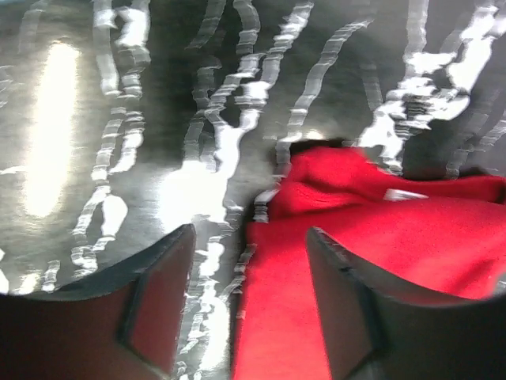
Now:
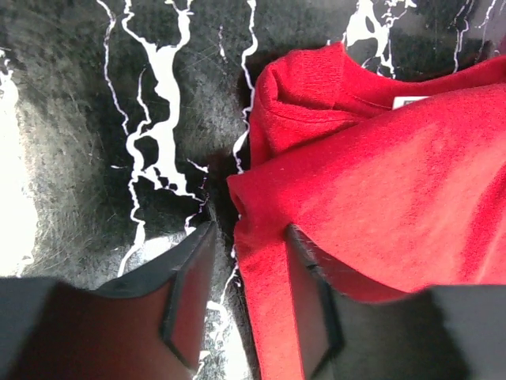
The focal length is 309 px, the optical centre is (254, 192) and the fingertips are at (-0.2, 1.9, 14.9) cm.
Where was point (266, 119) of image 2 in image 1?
[290, 190]
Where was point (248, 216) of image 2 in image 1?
[260, 250]
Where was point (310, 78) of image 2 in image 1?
[331, 169]
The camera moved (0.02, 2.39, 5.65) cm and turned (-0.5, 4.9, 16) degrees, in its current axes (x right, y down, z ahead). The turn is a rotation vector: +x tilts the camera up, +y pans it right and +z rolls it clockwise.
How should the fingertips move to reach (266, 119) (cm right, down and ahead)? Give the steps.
In image 1: (290, 190)
Lens distortion: small
With the camera's turn undone = (290, 190) rotated by (0.5, -4.9, -16) degrees = (261, 181)
Disparity in y = 181 - 119 = 62 px
Pixels from centre = 181 - 192 = -11 px
Depth = (focal length · move down - pixels from centre · move ahead) / disparity = (309 · 2.39 - (-11) · 5.65) / 62 = (738.51 - (-62.15)) / 62 = 800.66 / 62 = 12.9 cm
Right of the camera = (x - centre x) · depth / focal length = (266 - 254) · 12.9 / 309 = 0.5 cm
Down from the camera = (y - centre y) · depth / focal length = (119 - 192) · 12.9 / 309 = -3.0 cm
From the fingertips = (right, down, depth) - fingertips = (0.5, -3.0, 12.9) - (-0.2, 1.9, 14.9) = (0.7, -4.9, -2.0) cm
Between the fingers? no
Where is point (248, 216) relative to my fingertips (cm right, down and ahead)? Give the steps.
In image 1: (260, 250)
Lens distortion: small
With the camera's turn undone = (260, 250) rotated by (0.5, -4.9, -16) degrees = (249, 247)
Disparity in y = 247 - 216 = 31 px
Pixels from centre = 247 - 192 = 55 px
Depth = (focal length · move down - pixels from centre · move ahead) / disparity = (309 · 2.39 - 55 · 5.65) / 31 = (738.51 - 310.75) / 31 = 427.76 / 31 = 13.8 cm
Right of the camera = (x - centre x) · depth / focal length = (248 - 254) · 13.8 / 309 = -0.3 cm
Down from the camera = (y - centre y) · depth / focal length = (216 - 192) · 13.8 / 309 = 1.1 cm
From the fingertips = (right, down, depth) - fingertips = (-0.3, 1.1, 13.8) - (-0.2, 1.9, 14.9) = (-0.1, -0.8, -1.1) cm
Between the fingers? maybe
